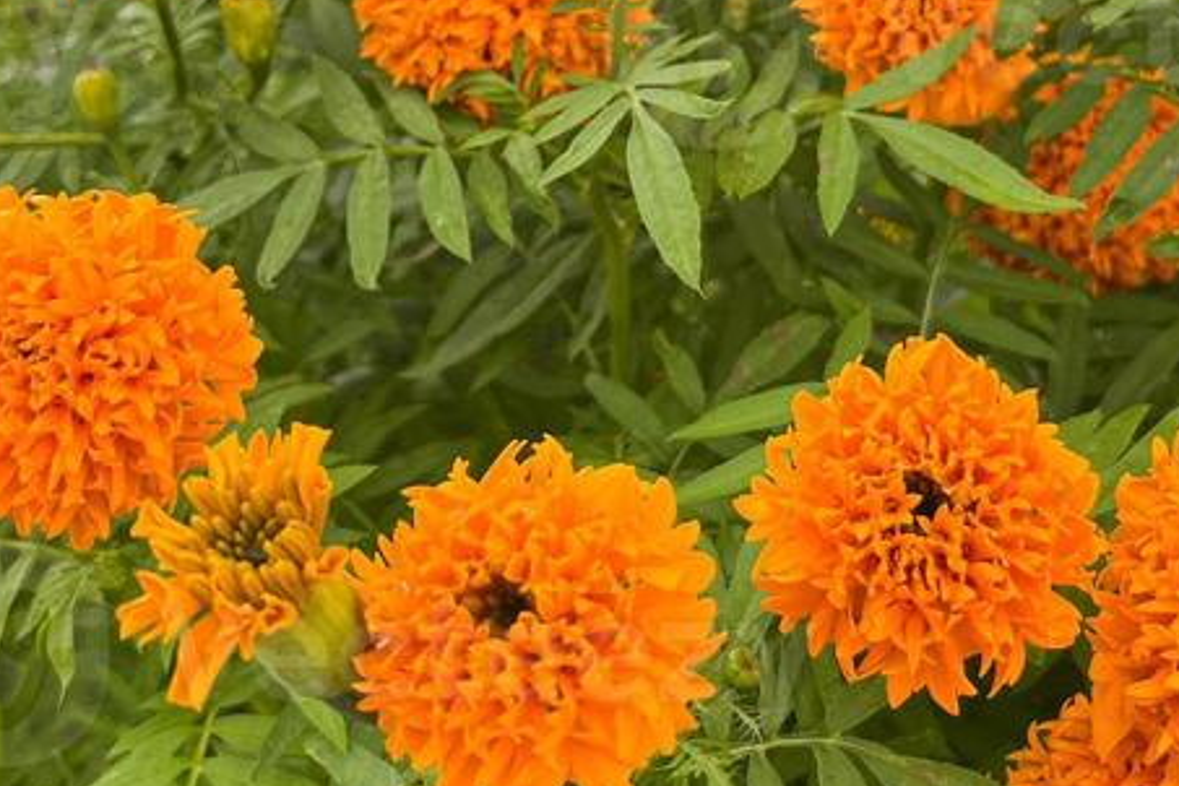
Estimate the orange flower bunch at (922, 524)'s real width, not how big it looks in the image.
6.7cm

